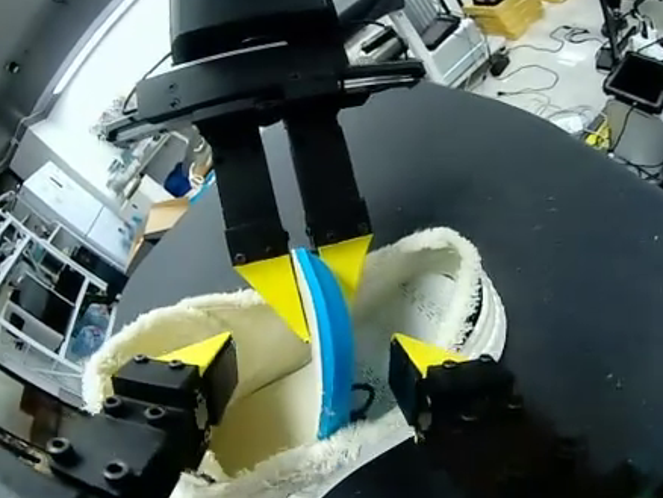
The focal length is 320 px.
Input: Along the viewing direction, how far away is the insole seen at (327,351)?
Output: Depth: 0.097 m.
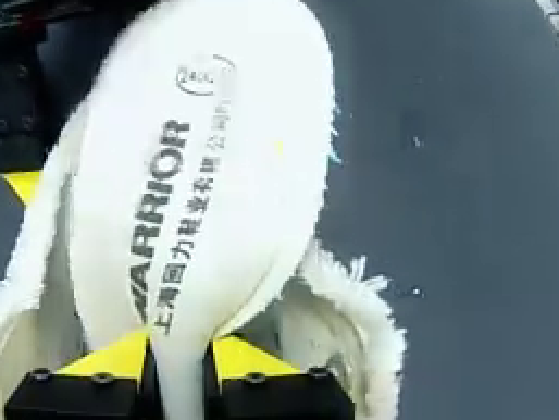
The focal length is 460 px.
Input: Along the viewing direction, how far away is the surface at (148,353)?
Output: Depth: 0.099 m.
